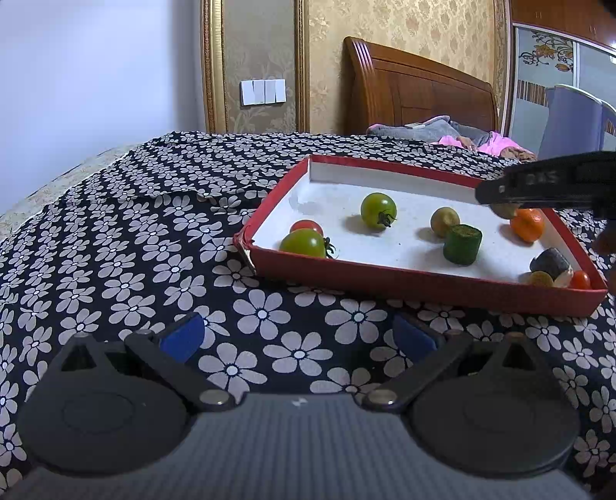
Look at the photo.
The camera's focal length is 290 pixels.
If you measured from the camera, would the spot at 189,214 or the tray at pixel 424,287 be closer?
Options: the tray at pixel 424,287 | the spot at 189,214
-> the tray at pixel 424,287
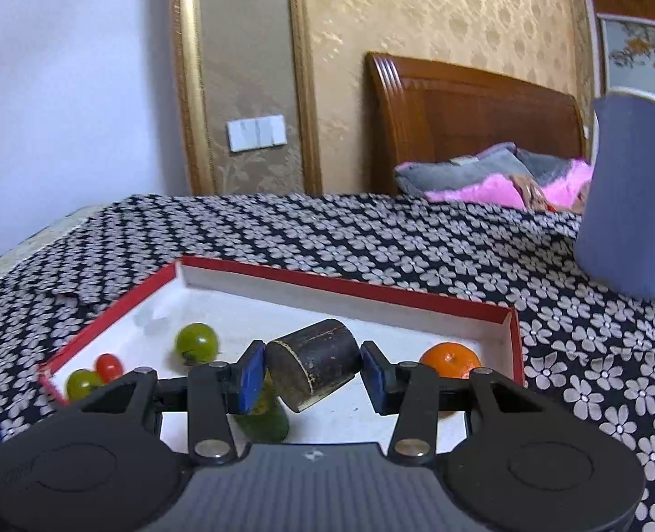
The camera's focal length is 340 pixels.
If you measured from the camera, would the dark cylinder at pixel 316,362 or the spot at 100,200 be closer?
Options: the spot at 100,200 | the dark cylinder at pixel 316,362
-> the dark cylinder at pixel 316,362
